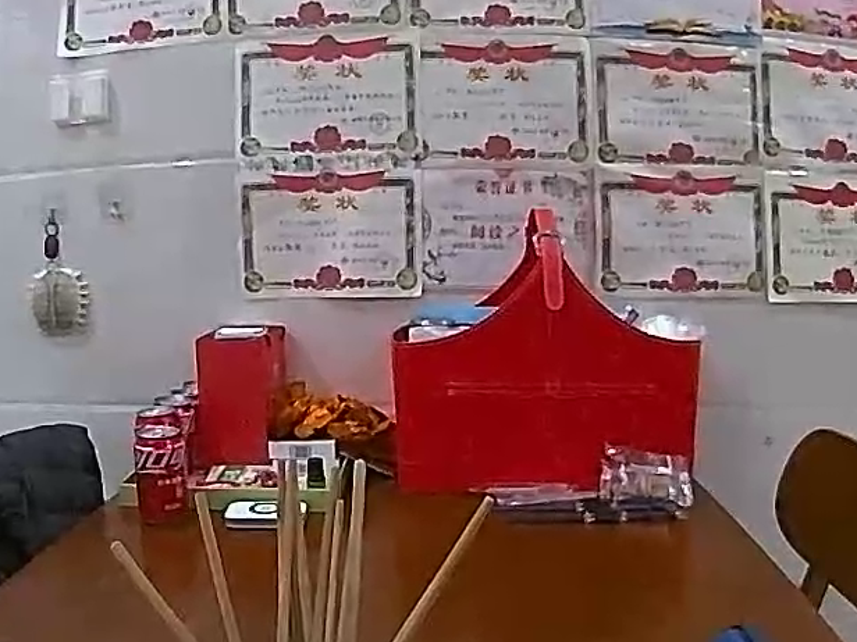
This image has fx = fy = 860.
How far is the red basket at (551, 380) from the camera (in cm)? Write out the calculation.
Real span ≈ 40.7 cm
Edge pixels: (392, 353), (699, 345)
Apparent span = sqrt((699 - 392)^2 + (353 - 345)^2) = 307 px
Distance from the camera = focal length * real span / apparent span = 860 * 40.7 / 307 = 114.0 cm
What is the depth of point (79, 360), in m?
1.373
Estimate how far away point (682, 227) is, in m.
1.228
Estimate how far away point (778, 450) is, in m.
1.273
